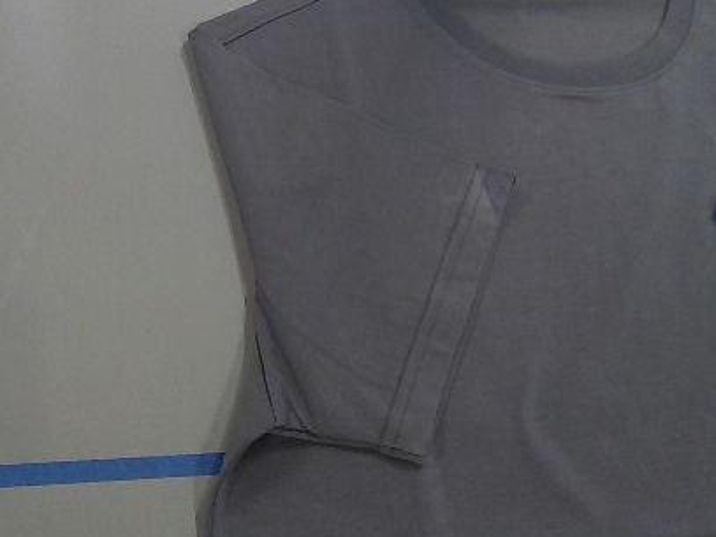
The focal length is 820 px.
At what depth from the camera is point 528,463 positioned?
404 mm

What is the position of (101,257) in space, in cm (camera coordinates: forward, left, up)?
(39.9, 12.8, 0.5)

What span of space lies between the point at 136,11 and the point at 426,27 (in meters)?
0.170

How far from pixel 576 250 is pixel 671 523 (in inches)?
5.72

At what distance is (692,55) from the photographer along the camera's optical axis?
1.742ft

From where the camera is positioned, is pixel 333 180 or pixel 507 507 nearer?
pixel 507 507

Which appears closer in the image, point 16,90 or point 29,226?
point 29,226

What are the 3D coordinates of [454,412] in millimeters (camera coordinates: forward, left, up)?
(405, -47, -71)

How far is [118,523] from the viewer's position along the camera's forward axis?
1.160 feet

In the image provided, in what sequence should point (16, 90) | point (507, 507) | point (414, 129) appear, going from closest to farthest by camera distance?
1. point (507, 507)
2. point (16, 90)
3. point (414, 129)

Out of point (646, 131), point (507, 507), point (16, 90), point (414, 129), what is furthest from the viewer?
point (646, 131)

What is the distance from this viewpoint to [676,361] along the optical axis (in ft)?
1.454

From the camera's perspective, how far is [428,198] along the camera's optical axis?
0.450 m

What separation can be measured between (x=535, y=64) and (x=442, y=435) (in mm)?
237

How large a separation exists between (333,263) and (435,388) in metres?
0.081

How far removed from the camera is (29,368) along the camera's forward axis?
370 millimetres

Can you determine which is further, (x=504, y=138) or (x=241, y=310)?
(x=504, y=138)

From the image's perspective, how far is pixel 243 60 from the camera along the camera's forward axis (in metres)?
0.459

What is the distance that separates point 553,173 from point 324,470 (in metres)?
0.215

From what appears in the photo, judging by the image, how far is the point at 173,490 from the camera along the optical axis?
1.195 ft

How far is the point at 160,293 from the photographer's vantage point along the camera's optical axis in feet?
1.307

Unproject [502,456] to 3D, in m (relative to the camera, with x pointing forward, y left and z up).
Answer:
(0.402, -0.069, -0.091)

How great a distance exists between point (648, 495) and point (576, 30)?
0.279 m
